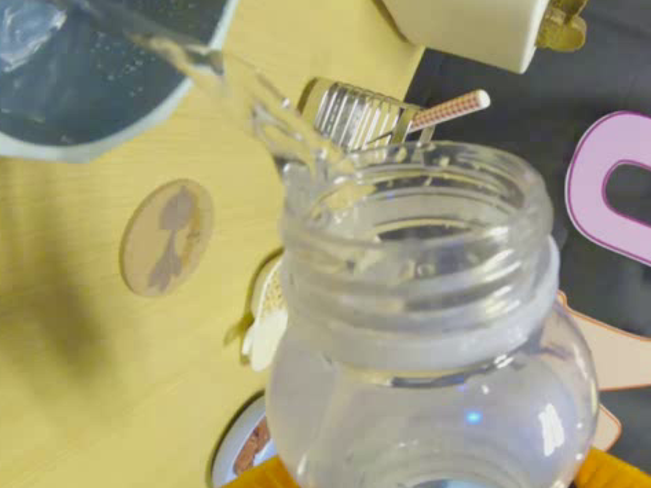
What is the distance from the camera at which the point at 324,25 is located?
1.136ft

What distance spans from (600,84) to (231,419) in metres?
0.873

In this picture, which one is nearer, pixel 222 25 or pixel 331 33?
pixel 222 25

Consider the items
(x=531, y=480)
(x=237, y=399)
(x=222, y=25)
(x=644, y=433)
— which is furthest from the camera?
(x=644, y=433)

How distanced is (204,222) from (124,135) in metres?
0.250

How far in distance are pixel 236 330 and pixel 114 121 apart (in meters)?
0.382

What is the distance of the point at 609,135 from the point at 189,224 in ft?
2.412

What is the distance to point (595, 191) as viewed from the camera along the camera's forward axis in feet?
2.288

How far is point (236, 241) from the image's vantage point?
15.48 inches

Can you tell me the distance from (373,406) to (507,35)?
0.415 m

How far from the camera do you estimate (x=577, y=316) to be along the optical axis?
71.5cm

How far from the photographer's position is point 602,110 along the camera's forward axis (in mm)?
683

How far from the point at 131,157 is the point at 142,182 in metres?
0.022

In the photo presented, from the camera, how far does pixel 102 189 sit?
236mm

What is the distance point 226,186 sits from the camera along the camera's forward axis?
13.68 inches

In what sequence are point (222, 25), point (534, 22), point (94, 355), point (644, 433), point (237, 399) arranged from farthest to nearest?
point (644, 433) > point (237, 399) > point (534, 22) > point (94, 355) > point (222, 25)

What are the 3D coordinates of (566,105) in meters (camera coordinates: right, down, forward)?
(0.424, -0.303, 0.707)

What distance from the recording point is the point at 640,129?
65.7 cm

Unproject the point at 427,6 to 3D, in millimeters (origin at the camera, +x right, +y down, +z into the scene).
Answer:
(77, -253, 356)

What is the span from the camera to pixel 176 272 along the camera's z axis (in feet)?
1.086

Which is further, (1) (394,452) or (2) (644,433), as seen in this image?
(2) (644,433)

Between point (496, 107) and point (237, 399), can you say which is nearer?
point (237, 399)

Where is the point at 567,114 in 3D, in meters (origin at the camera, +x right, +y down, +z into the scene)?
(0.426, -0.281, 0.708)
